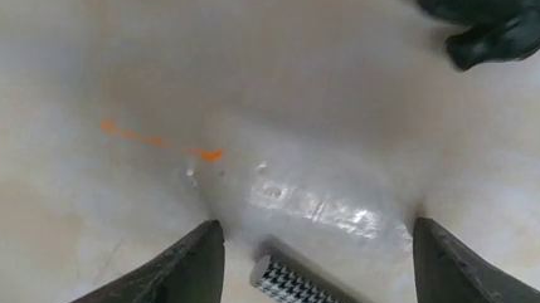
Operator question: is the thin houndstooth-patterned stick at (x=278, y=280) to the gripper's left in this view? True or false? True
How far is the thin houndstooth-patterned stick at (x=278, y=280) from me, looking through this camera? Spell it out. Fifteen centimetres
